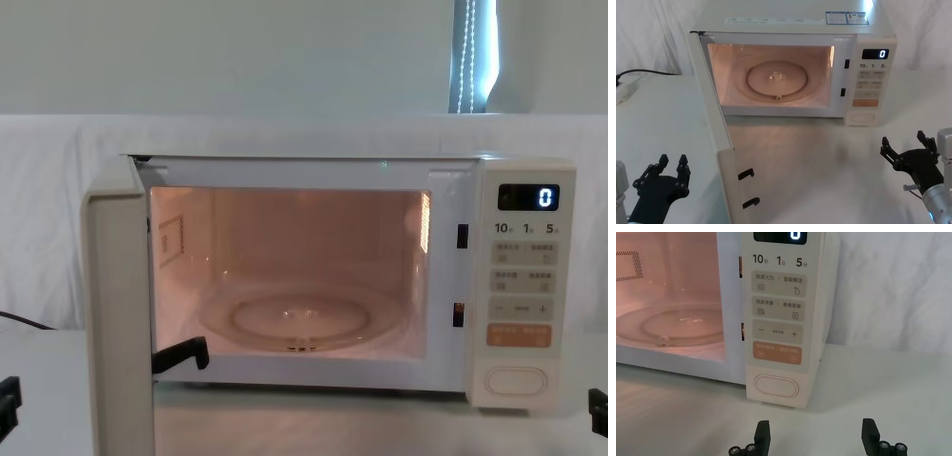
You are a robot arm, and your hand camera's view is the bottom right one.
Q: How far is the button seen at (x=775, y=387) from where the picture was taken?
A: 29.3 centimetres
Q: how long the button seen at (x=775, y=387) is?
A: 5.7 centimetres
